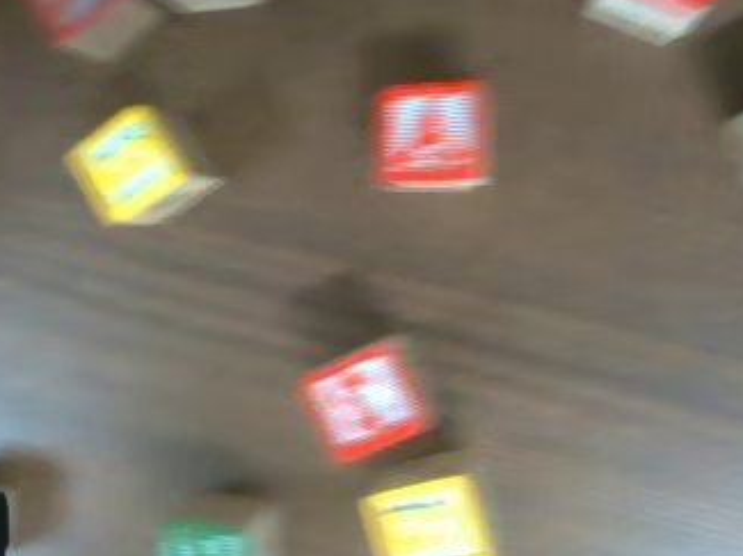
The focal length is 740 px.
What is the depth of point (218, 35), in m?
0.276
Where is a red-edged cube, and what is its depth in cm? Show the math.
Position in the image: (435, 136)
Edges: (376, 134), (490, 134)
Span in pixels = 490 - 376 = 114 px
Actual span ~ 3.5 cm
Distance = focal length * actual span / span in pixels = 740 * 3.5 / 114 = 22.7 cm
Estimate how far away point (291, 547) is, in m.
0.273
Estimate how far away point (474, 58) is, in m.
0.255
